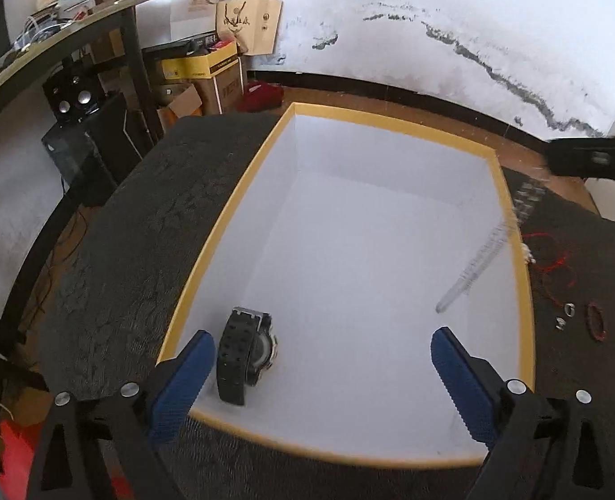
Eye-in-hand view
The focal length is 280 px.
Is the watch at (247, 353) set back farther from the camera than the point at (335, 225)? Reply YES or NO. NO
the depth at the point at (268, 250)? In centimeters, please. 29.8 centimeters
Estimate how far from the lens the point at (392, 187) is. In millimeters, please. 344 millimeters
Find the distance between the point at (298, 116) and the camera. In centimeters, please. 29.2 centimeters
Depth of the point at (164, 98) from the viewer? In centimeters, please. 98.6 centimeters
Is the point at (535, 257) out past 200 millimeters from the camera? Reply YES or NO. YES
